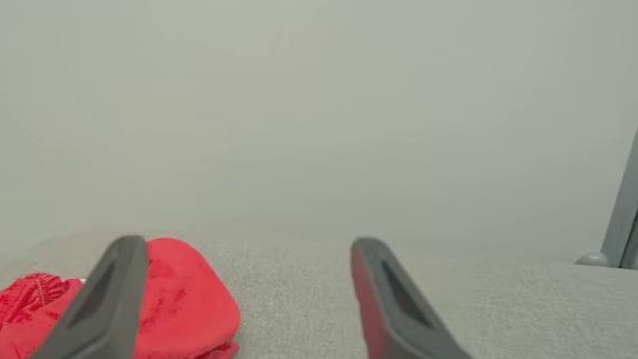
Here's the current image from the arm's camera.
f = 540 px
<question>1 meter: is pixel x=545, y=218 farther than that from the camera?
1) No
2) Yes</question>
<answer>1</answer>
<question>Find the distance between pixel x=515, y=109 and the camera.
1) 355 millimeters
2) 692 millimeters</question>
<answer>2</answer>
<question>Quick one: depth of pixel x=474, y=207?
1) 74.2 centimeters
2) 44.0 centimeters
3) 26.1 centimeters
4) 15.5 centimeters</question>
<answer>1</answer>
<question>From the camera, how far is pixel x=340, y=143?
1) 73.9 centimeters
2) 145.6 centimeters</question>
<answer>1</answer>
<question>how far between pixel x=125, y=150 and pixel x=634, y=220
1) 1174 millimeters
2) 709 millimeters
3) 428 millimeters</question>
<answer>2</answer>
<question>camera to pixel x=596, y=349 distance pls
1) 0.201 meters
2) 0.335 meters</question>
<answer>2</answer>
